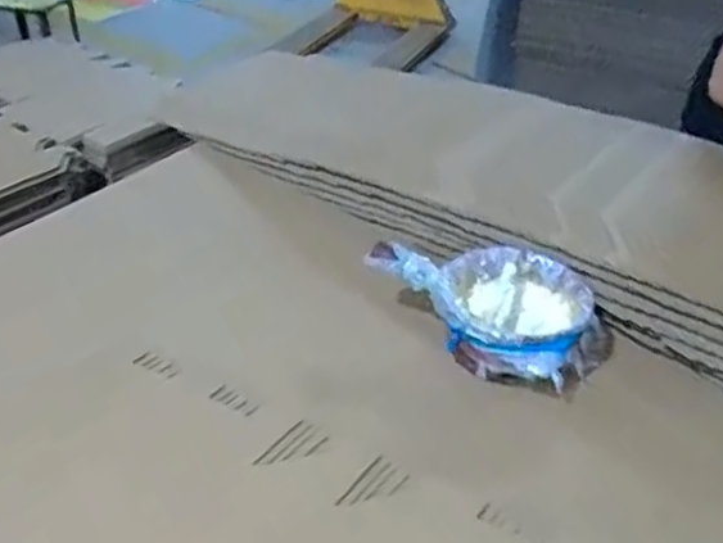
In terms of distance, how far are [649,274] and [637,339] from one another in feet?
0.336

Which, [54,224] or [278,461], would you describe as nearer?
[278,461]

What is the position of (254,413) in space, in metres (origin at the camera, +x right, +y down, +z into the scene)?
(-0.126, 0.169, 0.894)

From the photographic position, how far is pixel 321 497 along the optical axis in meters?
0.761

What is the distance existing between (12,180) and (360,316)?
1382mm

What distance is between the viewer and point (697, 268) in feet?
3.496

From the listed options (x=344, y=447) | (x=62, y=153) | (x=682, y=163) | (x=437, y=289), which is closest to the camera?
(x=344, y=447)

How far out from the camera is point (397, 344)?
106.2 cm

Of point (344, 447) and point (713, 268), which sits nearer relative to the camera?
point (344, 447)

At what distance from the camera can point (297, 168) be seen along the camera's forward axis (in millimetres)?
1339

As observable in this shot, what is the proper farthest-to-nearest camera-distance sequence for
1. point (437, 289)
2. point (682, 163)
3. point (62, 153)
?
point (62, 153) → point (682, 163) → point (437, 289)

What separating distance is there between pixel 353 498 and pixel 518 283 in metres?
0.444

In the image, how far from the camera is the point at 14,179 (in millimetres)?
2014

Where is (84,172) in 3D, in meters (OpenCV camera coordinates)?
(-0.754, -0.269, 2.048)

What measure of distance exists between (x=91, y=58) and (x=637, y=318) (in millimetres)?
2076

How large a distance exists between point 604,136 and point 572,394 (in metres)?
0.443

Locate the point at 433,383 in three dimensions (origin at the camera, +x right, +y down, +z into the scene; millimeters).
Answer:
(99, 154, 1038)

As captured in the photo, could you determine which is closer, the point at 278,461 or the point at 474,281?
the point at 278,461

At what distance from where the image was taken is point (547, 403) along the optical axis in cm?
100.7

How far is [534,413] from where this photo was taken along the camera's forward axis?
1004 millimetres

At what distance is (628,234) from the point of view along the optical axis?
1116mm

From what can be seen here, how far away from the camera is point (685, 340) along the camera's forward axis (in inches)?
39.38

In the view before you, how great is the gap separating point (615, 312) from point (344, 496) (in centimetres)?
49.2
